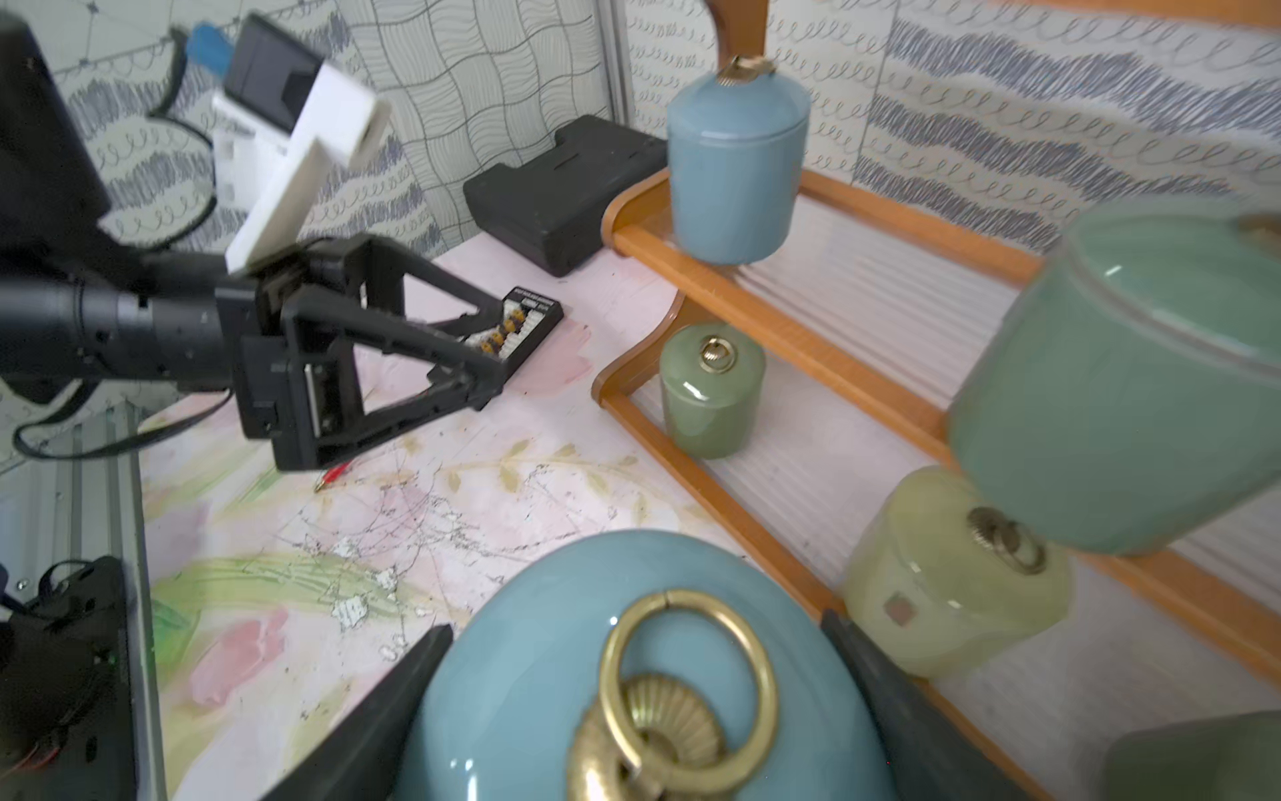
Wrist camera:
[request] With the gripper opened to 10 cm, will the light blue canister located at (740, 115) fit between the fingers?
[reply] yes
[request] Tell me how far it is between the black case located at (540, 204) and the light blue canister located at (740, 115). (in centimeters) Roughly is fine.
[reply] ~35 cm
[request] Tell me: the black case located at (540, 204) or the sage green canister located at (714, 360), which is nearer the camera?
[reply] the sage green canister
